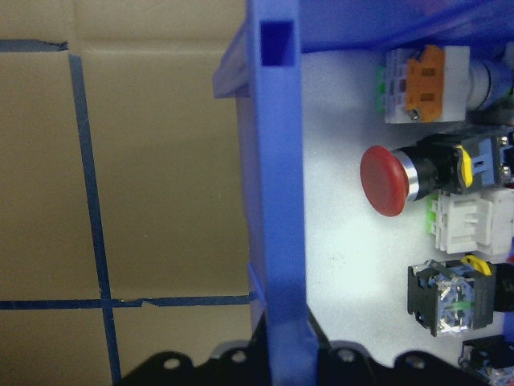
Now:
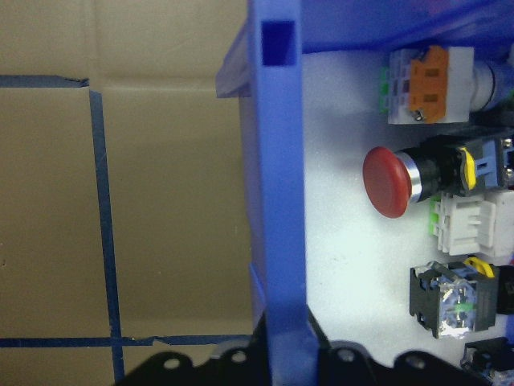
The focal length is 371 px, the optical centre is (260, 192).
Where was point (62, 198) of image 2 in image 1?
[47, 163]
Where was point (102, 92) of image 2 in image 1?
[82, 56]
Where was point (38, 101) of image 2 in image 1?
[18, 66]
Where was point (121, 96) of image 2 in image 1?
[101, 60]
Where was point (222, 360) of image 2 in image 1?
on the gripper
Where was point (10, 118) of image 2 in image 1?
out of view
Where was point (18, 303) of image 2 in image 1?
[9, 267]
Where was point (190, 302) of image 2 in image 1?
[177, 265]
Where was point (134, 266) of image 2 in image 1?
[121, 230]
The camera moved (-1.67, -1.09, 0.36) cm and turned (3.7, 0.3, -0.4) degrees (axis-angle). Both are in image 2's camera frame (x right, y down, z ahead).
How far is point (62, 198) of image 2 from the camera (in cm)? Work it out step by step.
Match in image 1: (47, 163)
Lens distortion: small
Corrected for the turn = (47, 163) rotated by (-3.7, -0.3, 0.4) degrees = (45, 185)
Parallax in x = 45 − 62 = -17 px
Pixels from centre = 45 − 260 = -215 px
Depth = (focal length × move right − pixels from centre × move ahead) ÷ parallax = (371 × (-1.67) − (-215) × 0.36) ÷ (-17) = (-619.57 − (-77.4)) ÷ (-17) = -542.17 ÷ (-17) = 31.9 cm
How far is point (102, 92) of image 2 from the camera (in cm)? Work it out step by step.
Match in image 1: (82, 56)
Lens distortion: small
Corrected for the turn = (82, 56) rotated by (-3.7, -0.3, 0.4) degrees = (84, 81)
Parallax in x = 84 − 102 = -18 px
Pixels from centre = 84 − 260 = -176 px
Depth = (focal length × move right − pixels from centre × move ahead) ÷ parallax = (371 × (-1.67) − (-176) × 0.36) ÷ (-18) = (-619.57 − (-63.36)) ÷ (-18) = -556.21 ÷ (-18) = 30.9 cm
